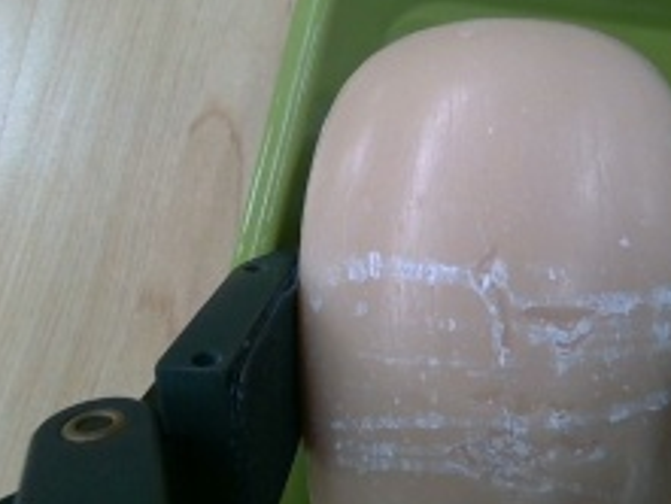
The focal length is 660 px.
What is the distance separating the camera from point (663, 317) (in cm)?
7.2

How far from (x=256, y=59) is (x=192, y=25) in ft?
0.059

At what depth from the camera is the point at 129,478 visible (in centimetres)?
6.4

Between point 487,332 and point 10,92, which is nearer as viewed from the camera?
point 487,332

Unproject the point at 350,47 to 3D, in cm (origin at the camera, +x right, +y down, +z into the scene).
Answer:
(0.3, -3.8, 12.7)

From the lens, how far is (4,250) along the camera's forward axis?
163 millimetres

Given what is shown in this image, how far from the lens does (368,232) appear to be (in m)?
0.078

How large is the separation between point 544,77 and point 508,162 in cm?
1.3

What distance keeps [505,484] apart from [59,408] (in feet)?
0.374

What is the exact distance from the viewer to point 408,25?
131 mm

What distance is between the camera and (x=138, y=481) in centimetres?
6.3

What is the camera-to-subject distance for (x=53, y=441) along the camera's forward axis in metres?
0.070

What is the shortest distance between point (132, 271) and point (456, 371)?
0.328 ft

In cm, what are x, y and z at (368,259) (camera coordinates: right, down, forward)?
(0.4, 0.1, 7.8)

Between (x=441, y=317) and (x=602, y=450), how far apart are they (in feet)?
0.077

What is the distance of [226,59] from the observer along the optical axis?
15.6 cm

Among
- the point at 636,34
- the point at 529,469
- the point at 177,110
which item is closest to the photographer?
the point at 529,469

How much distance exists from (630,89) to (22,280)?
0.137m

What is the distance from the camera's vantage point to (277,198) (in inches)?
4.54

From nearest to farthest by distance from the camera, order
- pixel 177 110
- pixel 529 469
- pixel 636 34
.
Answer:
pixel 529 469 < pixel 636 34 < pixel 177 110

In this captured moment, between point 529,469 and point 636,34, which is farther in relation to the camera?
point 636,34

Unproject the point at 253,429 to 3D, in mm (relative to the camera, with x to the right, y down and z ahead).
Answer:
(-9, 20, 74)

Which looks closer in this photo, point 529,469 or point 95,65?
point 529,469
